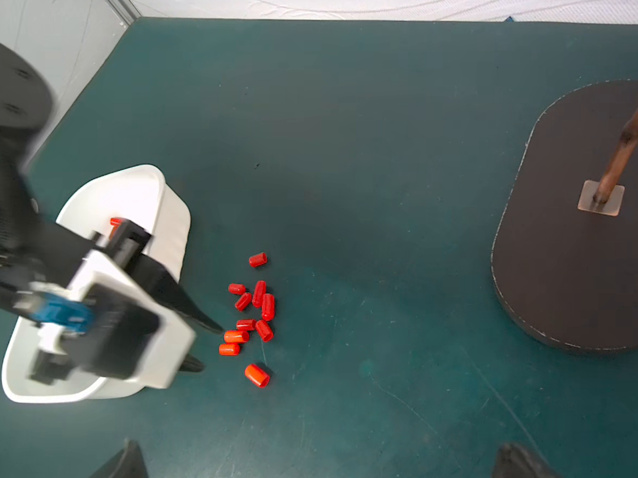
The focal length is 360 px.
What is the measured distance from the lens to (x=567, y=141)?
1.045 ft

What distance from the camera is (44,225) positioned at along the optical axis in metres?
0.21

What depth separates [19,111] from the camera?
175 mm

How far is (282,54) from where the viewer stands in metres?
0.57

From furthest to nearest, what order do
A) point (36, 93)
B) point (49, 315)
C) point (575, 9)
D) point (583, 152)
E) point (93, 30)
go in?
point (93, 30)
point (575, 9)
point (583, 152)
point (36, 93)
point (49, 315)

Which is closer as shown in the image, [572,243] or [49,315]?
[49,315]

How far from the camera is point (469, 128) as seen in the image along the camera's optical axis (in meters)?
0.39

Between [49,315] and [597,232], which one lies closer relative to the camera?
[49,315]

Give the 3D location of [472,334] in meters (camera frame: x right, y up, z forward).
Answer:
(0.123, -0.072, 0.290)

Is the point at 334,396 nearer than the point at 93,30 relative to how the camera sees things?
Yes

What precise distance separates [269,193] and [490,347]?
0.28 meters

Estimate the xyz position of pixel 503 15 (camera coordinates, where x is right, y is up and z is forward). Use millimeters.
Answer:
(216, 244, 449)

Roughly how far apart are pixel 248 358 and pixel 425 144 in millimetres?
276

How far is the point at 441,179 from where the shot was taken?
0.37 metres

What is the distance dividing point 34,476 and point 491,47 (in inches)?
26.18

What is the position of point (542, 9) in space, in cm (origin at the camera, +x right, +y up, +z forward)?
(24.6, 23.4, 42.3)

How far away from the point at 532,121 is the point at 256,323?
1.069 ft

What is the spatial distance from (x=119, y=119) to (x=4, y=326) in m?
0.36

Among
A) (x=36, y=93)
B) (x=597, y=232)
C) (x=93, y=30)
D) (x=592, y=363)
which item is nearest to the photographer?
(x=36, y=93)

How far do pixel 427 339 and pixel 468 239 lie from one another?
0.09m

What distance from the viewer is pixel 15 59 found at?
0.18 m

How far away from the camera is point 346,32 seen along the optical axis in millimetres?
535

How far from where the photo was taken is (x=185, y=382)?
1.176 feet
